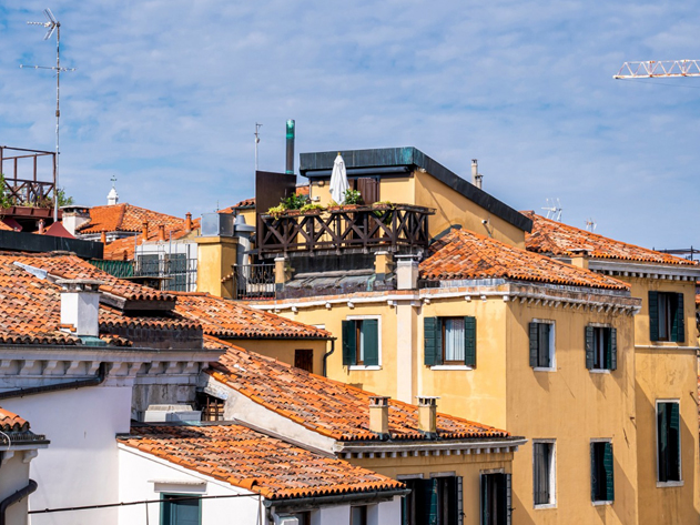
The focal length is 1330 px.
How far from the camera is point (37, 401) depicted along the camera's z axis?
63.2ft

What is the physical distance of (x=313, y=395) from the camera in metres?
24.6

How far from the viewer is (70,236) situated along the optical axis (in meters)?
33.8

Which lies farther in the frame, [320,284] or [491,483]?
[320,284]

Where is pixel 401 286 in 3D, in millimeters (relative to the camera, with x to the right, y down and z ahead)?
(1126, 539, 29410)

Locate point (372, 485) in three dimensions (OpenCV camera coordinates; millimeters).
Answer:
(352, 3548, 21155)

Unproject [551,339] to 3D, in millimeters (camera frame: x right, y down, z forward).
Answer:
(4423, 1678, 29303)

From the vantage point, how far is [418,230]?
3159 centimetres

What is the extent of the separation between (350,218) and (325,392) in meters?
7.65

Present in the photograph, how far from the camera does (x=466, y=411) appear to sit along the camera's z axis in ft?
92.6

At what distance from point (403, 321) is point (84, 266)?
7834 mm

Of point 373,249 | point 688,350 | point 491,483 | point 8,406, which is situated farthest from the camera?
point 688,350

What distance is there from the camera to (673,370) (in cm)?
3672

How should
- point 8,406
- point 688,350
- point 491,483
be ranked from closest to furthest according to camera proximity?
point 8,406, point 491,483, point 688,350

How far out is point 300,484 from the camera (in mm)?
19752

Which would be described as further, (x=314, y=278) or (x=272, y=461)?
(x=314, y=278)

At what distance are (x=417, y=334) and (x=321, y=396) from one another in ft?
16.0

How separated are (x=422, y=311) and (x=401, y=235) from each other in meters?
3.02

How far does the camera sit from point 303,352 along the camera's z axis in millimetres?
29435

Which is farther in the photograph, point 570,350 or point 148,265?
point 148,265

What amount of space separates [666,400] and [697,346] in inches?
96.2

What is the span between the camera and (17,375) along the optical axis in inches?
753

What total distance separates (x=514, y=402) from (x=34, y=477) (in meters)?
11.9
